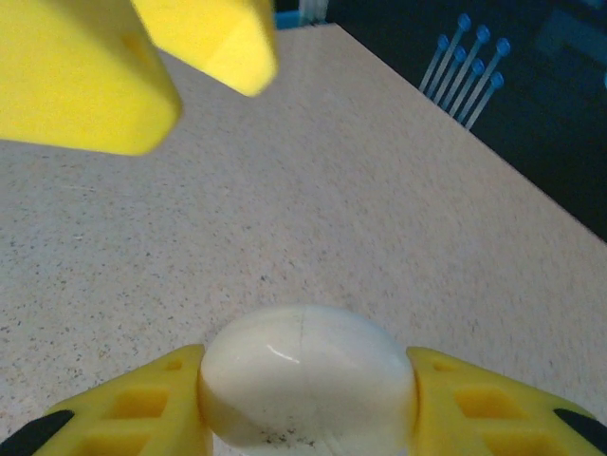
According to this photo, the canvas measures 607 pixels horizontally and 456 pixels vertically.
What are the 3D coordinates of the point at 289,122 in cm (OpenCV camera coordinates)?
(-2.2, -15.7, 53.1)

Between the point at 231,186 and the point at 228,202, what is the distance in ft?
0.083

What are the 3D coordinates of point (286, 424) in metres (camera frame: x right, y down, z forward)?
(-0.003, 0.036, 0.069)

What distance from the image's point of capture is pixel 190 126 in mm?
490

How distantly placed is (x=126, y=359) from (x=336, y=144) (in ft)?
1.193

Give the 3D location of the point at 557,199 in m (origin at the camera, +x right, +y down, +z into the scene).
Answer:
(0.355, -0.045, 0.518)

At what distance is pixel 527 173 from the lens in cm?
54.0

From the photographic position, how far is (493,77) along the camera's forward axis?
1.755 feet

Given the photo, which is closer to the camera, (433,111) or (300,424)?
(300,424)

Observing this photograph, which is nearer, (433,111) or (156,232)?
(156,232)

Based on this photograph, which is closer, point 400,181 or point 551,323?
point 551,323

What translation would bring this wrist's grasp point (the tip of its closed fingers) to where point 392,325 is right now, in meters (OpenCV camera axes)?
(0.083, 0.056, 0.267)

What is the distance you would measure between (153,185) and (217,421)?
390 millimetres

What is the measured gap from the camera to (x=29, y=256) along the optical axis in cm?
34.2

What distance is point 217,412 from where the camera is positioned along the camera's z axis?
7.2 centimetres

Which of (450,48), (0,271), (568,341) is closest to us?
(0,271)

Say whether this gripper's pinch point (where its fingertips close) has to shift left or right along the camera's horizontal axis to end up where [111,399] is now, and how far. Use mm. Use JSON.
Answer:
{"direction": "left", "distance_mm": 37}

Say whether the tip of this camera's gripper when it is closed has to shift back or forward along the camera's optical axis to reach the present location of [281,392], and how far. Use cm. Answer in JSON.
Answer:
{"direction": "back", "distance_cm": 2.5}

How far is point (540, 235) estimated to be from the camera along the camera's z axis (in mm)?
473

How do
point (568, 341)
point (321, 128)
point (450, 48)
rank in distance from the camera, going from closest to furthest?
point (568, 341), point (321, 128), point (450, 48)

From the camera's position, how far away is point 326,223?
426 mm

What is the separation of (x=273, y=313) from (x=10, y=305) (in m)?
0.343

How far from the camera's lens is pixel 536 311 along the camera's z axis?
15.69 inches

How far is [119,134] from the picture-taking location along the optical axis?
6.7 centimetres

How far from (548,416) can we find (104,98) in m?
0.089

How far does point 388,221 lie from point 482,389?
15.03 inches

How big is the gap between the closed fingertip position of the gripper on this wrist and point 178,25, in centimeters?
11.7
